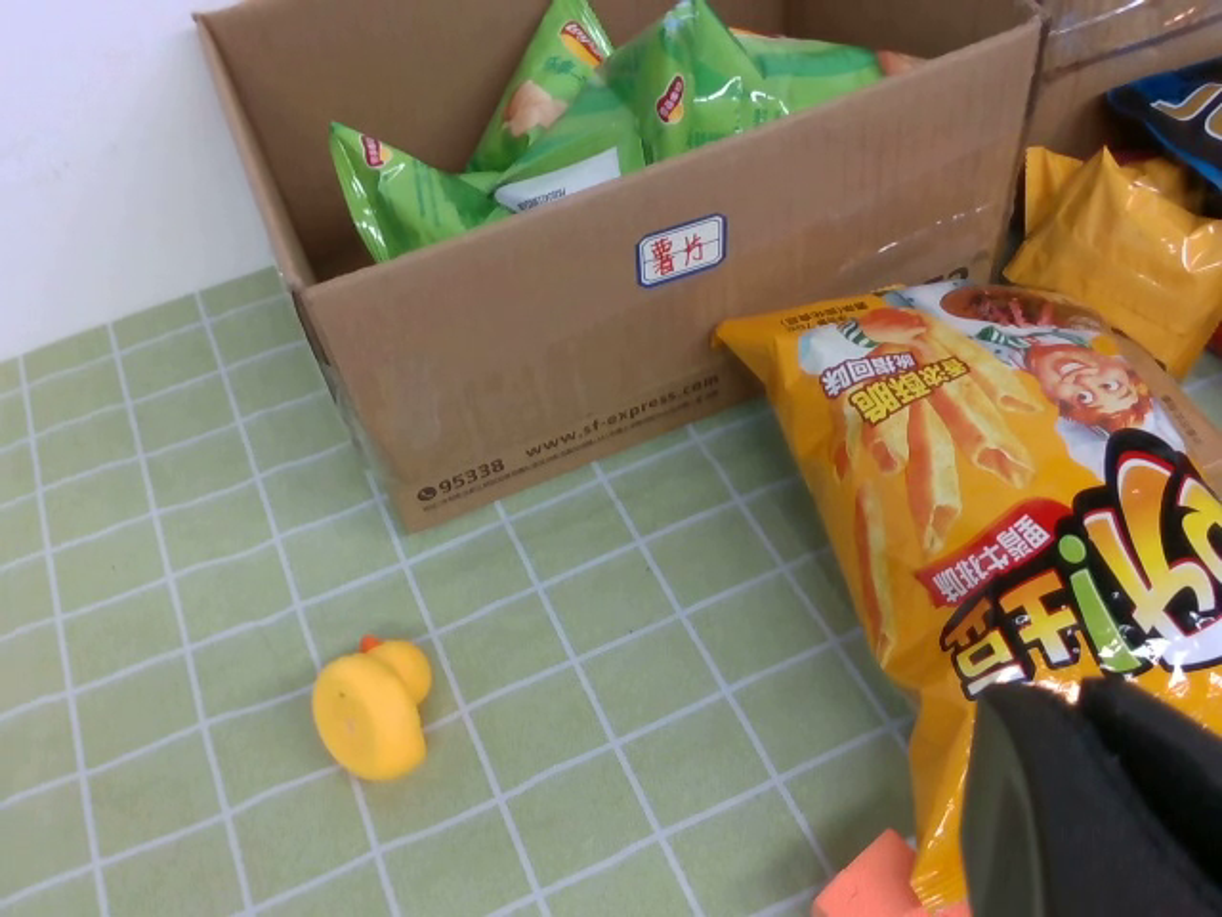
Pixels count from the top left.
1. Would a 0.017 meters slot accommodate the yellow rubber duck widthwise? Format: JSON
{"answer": false}
